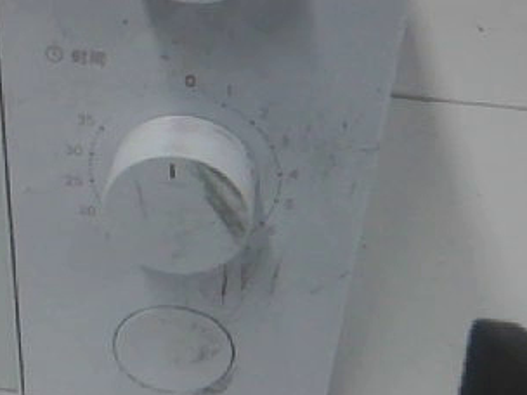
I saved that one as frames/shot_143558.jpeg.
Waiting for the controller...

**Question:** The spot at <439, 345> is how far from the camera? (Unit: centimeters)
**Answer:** 34 centimeters

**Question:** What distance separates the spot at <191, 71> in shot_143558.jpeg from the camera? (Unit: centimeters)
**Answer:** 20 centimeters

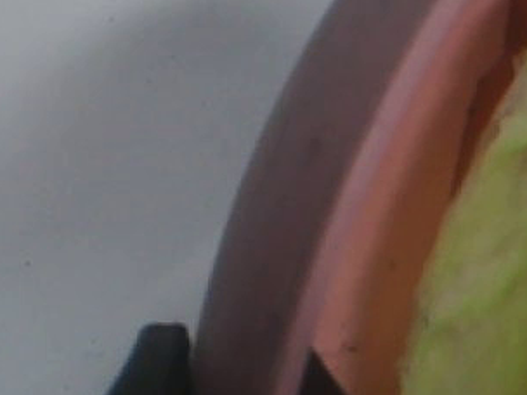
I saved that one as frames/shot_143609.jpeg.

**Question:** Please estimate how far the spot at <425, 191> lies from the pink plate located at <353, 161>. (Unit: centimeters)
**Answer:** 4 centimeters

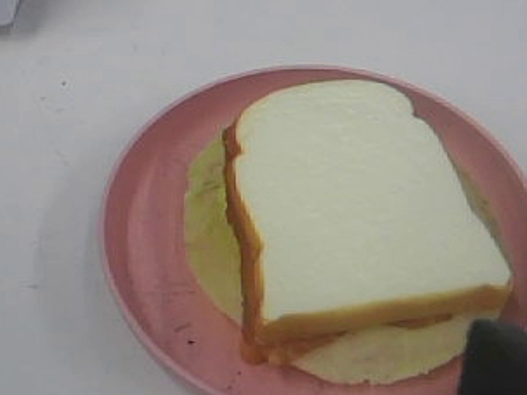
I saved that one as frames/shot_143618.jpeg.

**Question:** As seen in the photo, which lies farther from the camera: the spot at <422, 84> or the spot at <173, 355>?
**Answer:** The spot at <422, 84>

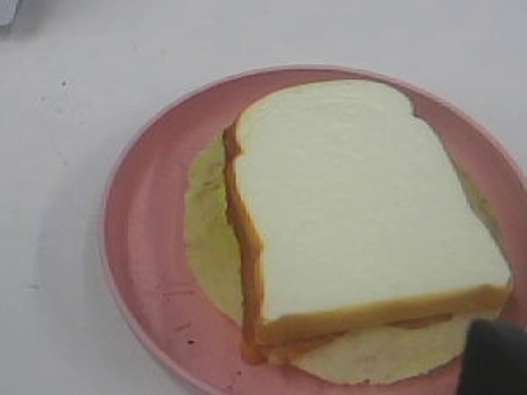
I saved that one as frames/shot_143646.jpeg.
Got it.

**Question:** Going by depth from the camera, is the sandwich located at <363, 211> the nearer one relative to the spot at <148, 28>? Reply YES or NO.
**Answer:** YES

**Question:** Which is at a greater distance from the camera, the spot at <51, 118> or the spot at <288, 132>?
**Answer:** The spot at <51, 118>

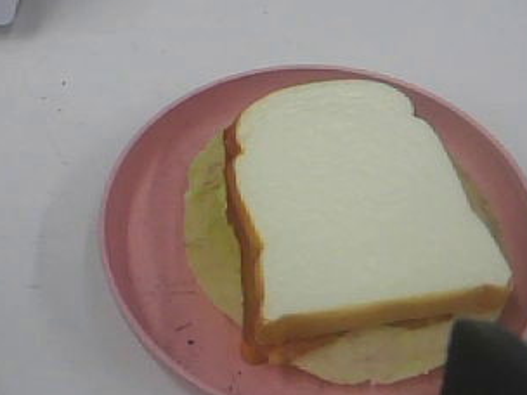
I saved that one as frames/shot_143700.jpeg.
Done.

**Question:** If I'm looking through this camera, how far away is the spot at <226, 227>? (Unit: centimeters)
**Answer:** 40 centimeters

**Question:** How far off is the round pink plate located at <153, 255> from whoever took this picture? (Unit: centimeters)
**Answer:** 41 centimeters

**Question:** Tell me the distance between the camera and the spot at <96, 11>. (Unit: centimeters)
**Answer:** 55 centimeters

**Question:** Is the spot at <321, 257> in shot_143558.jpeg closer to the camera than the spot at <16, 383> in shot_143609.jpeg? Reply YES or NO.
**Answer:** YES

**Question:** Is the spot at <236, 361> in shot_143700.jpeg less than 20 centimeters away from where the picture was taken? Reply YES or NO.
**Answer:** NO

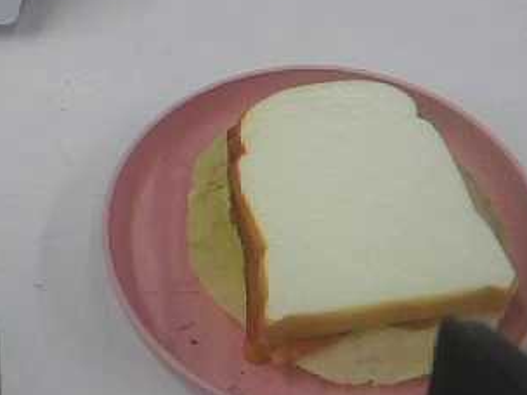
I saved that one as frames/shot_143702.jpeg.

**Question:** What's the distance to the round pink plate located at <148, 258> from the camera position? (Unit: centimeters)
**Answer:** 41 centimeters

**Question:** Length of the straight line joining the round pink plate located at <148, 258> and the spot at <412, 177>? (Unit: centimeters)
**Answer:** 13 centimeters

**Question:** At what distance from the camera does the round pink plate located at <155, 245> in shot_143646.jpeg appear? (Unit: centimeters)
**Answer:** 42 centimeters

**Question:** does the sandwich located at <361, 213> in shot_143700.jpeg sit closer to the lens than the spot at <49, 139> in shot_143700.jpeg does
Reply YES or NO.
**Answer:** YES

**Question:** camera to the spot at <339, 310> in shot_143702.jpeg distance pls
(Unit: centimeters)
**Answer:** 35 centimeters

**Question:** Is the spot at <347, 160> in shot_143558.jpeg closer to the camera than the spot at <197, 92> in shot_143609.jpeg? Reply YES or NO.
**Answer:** YES

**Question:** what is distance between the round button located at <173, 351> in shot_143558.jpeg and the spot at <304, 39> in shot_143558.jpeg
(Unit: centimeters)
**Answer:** 11 centimeters

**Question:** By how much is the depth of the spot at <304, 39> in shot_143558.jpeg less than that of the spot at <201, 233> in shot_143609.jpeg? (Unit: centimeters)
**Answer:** 12 centimeters

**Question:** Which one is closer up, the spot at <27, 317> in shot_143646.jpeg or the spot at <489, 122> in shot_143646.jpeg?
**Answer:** The spot at <27, 317> in shot_143646.jpeg

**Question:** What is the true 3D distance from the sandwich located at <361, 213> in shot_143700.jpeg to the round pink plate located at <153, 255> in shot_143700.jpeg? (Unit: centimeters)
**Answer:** 10 centimeters

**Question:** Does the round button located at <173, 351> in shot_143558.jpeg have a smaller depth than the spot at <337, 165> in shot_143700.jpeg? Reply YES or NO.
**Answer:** YES

